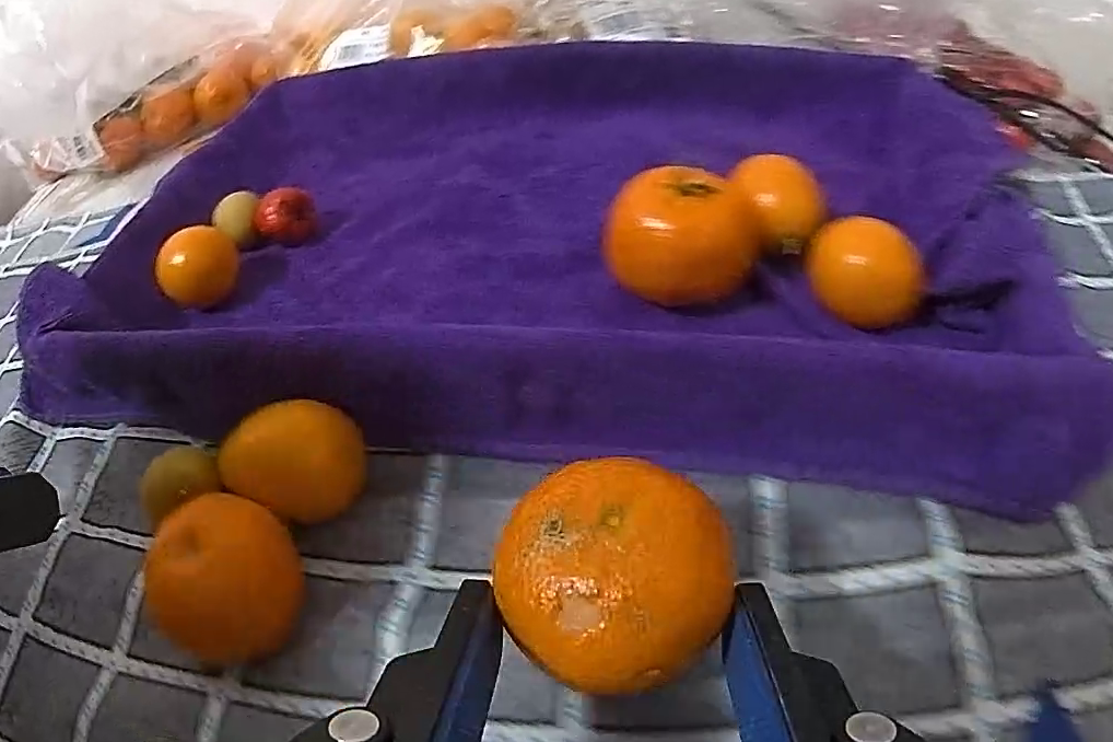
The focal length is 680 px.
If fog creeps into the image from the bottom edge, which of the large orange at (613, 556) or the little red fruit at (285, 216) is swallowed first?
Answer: the large orange
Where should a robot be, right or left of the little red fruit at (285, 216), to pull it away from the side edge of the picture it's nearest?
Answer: right
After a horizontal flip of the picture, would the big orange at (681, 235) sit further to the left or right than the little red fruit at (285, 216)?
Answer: left
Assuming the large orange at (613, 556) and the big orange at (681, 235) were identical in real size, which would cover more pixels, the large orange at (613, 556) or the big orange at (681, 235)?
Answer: the large orange
